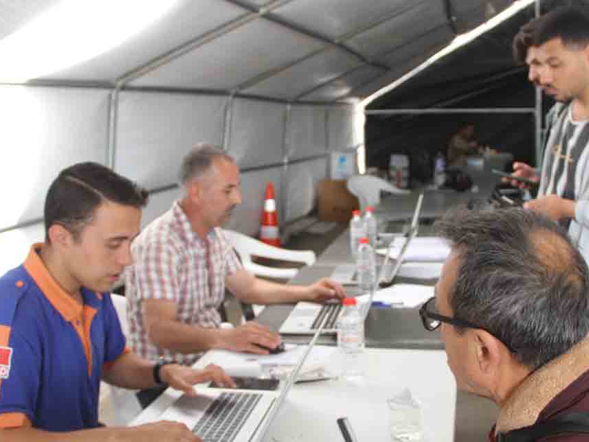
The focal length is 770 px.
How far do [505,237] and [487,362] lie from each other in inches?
7.7

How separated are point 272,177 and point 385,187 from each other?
115cm

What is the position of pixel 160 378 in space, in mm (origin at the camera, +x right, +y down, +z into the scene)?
(-352, 414, 2059)

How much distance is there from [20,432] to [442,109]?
1022 cm

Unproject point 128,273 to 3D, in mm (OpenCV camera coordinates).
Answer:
(-564, 180, 2672)

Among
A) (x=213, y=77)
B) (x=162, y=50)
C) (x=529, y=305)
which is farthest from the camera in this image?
(x=213, y=77)

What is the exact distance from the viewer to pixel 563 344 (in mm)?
1136

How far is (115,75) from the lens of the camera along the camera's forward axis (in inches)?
161

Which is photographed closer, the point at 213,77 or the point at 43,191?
the point at 43,191

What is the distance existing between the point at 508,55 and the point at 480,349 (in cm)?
1058

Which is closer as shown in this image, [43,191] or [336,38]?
[43,191]

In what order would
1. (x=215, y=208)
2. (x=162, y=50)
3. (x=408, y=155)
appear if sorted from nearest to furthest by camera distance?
(x=215, y=208), (x=162, y=50), (x=408, y=155)

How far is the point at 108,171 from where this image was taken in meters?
1.88

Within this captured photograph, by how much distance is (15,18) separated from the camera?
2.70m

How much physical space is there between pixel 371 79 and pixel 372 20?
3.67m

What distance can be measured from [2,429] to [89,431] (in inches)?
6.5

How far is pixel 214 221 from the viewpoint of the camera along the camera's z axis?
2834 mm

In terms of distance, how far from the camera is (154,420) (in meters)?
1.82

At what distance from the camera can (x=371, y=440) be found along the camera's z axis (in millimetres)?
1687

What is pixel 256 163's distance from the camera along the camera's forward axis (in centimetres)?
717

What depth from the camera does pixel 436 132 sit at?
39.9ft

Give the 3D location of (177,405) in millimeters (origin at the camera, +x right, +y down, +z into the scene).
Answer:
(-285, 452, 1911)

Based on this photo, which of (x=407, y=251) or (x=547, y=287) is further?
(x=407, y=251)
